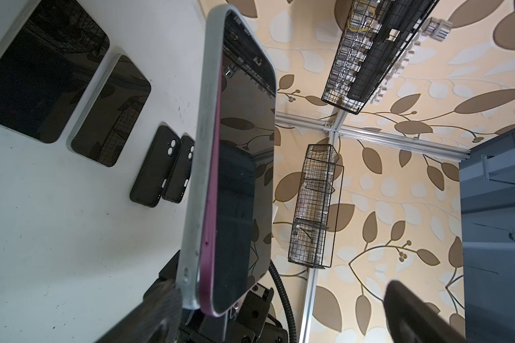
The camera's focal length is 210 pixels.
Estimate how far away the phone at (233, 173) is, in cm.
10.9
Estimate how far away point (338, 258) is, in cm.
74.2
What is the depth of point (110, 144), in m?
0.307
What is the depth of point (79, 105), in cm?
25.8
